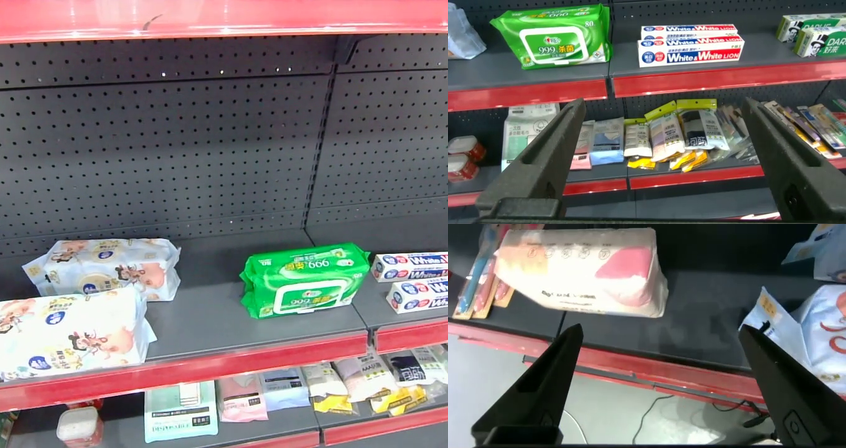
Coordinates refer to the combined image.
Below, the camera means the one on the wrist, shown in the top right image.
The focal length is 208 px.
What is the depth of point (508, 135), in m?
0.719
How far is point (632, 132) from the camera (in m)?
0.789
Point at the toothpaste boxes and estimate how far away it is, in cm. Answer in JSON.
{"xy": [691, 46], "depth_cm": 40.1}
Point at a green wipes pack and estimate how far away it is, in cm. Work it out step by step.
Pixel: (557, 37)
Endpoints: (505, 41), (607, 33)
Size in the image = √((607 - 505)² + (41 - 33)²) = 102 px
Real size ≈ 19.0 cm
Depth = focal length × real size / size in the image = 208 × 19.0 / 102 = 38.7 cm
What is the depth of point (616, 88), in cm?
40.8
